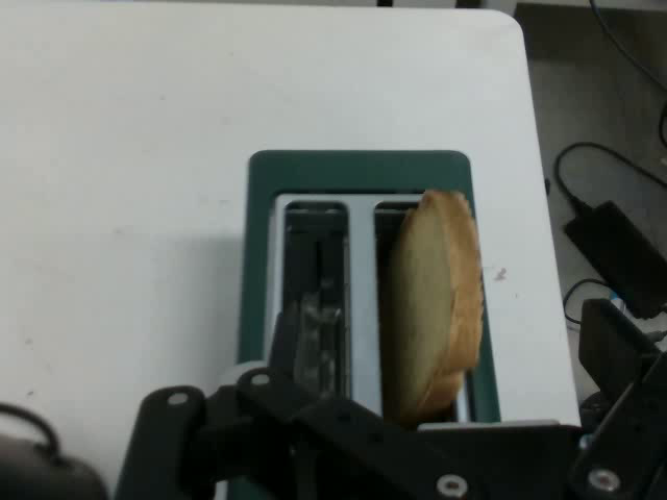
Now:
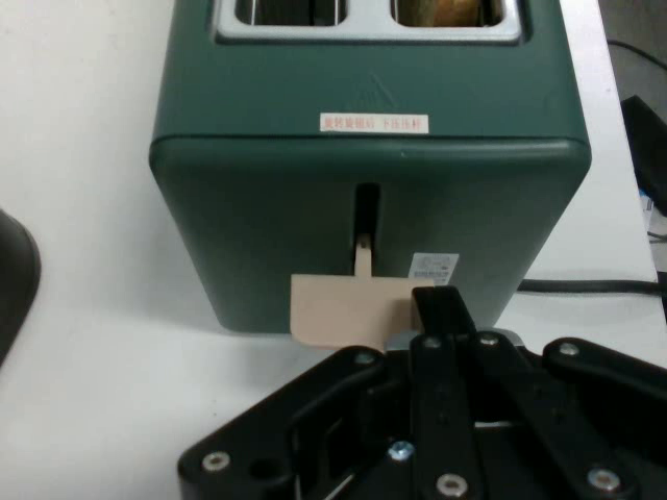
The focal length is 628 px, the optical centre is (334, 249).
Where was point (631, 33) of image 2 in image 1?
[606, 133]
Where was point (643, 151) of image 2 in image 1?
[617, 257]
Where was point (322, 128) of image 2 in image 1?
out of view
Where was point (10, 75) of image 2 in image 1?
[73, 320]
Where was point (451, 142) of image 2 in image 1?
out of view
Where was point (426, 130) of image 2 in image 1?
out of view
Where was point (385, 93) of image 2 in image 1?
out of view
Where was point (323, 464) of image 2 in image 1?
out of view
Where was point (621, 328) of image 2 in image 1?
out of view
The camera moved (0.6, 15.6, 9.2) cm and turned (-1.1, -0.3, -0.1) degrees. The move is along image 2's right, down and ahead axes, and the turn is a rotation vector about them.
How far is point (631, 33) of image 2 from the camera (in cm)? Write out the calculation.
In image 1: (606, 133)
Lens distortion: small
With the camera's turn undone = (606, 133) rotated by (1.1, 0.3, 0.1) degrees = (611, 121)
Disparity in y = 121 - 33 = 88 px
Pixels from centre = 121 - 249 = -128 px
Depth = (focal length · move down - pixels from centre · move ahead) / disparity = (628 · 15.6 - (-128) · 9.2) / 88 = (9796.8 - (-1177.6)) / 88 = 10974.4 / 88 = 124.7 cm
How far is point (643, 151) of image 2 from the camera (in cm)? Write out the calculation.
In image 1: (617, 257)
Lens distortion: small
With the camera's turn undone = (617, 257) rotated by (1.1, 0.3, 0.1) degrees = (621, 245)
Disparity in y = 245 - 151 = 94 px
Pixels from centre = 245 - 249 = -4 px
Depth = (focal length · move down - pixels from centre · move ahead) / disparity = (628 · 15.6 - (-4) · 9.2) / 94 = (9796.8 - (-36.8)) / 94 = 9833.6 / 94 = 104.6 cm
